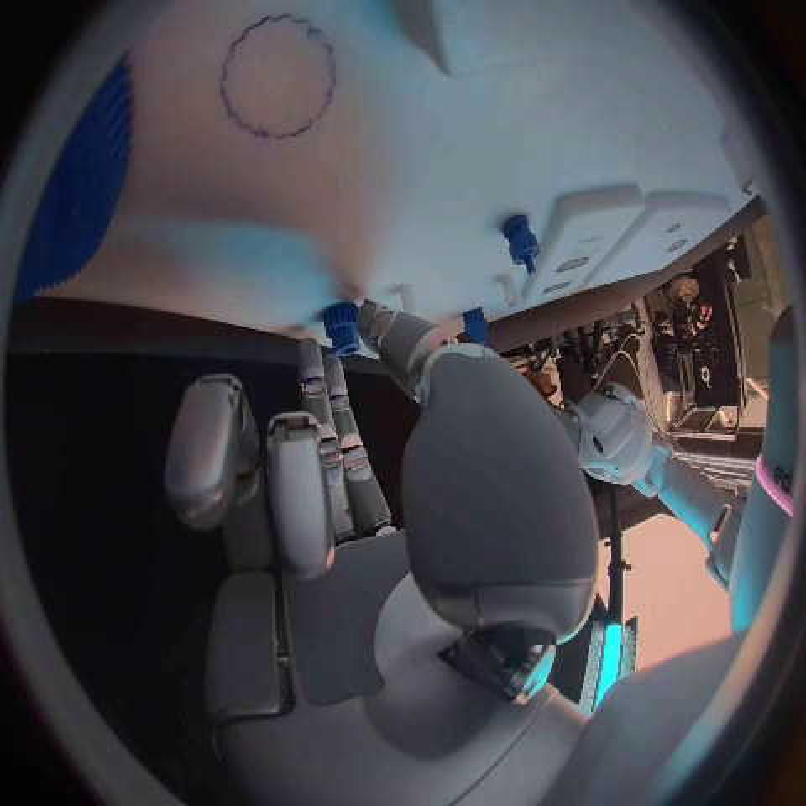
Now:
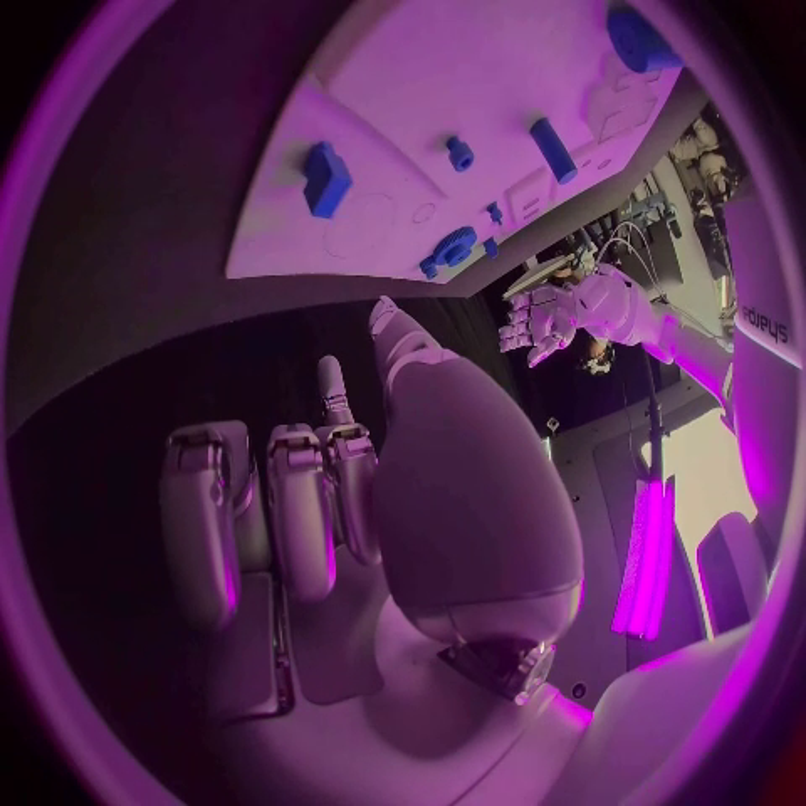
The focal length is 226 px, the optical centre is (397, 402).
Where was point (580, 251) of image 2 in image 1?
[543, 354]
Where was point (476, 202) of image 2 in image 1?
[494, 174]
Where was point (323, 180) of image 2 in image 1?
moved
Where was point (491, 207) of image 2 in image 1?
[517, 223]
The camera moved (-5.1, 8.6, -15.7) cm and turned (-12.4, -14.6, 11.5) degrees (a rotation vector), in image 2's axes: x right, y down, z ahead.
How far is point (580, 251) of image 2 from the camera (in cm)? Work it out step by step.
In image 1: (543, 354)
Lens distortion: too large to triangulate
Estimated depth ~ 104.9 cm
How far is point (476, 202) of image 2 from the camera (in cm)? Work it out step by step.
In image 1: (494, 174)
Lens distortion: too large to triangulate
Estimated depth ~ 19.1 cm
